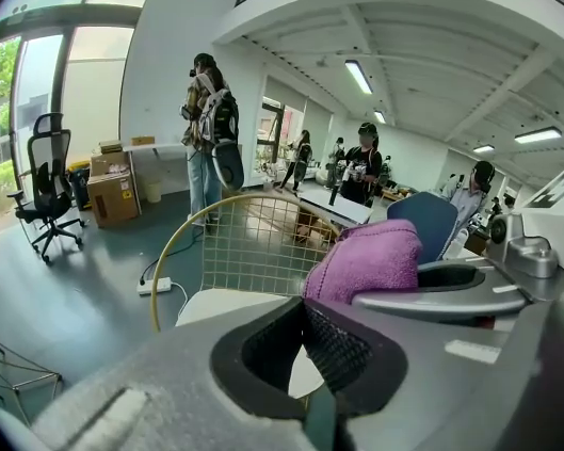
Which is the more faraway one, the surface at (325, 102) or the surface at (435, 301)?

The surface at (325, 102)

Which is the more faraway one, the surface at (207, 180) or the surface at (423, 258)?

The surface at (207, 180)

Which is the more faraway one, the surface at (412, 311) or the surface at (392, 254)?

The surface at (392, 254)

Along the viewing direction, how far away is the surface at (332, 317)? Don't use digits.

Eight centimetres

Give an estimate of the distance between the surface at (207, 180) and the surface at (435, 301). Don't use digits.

One hundred sixty-nine centimetres

